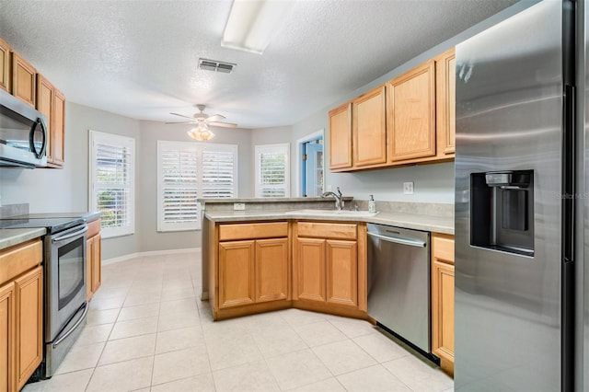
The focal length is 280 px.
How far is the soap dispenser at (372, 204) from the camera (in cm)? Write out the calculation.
Edge pixels: (371, 194), (372, 213)
Physical span ≈ 19.2 cm
Span in the image = √((372 − 371)² + (213 − 194)²) = 19 px
Distance = focal length × physical span ÷ span in the image = 280 × 19.2 ÷ 19 = 282.9 cm
